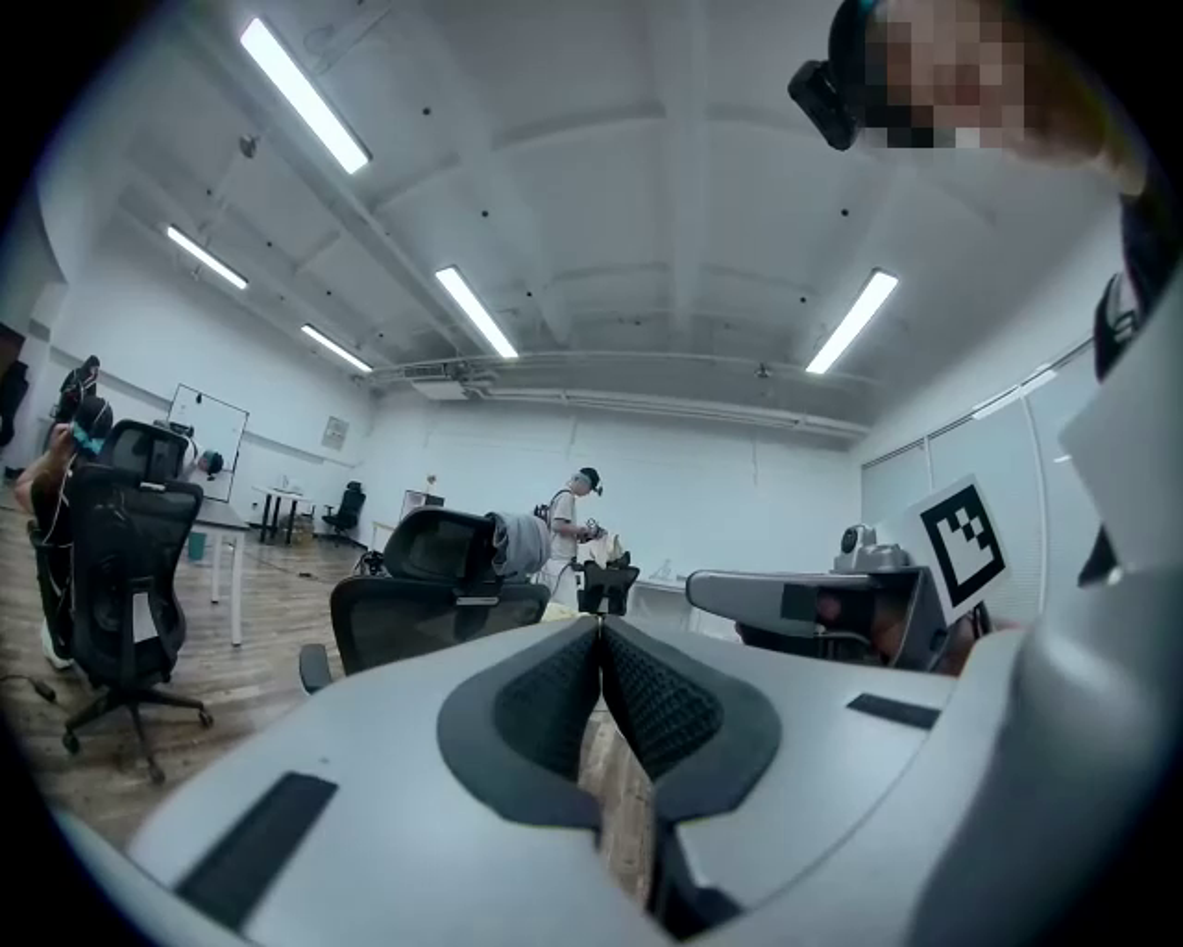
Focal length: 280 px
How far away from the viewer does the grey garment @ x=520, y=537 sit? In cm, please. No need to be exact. 53
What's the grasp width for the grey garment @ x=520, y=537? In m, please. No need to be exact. 0.11
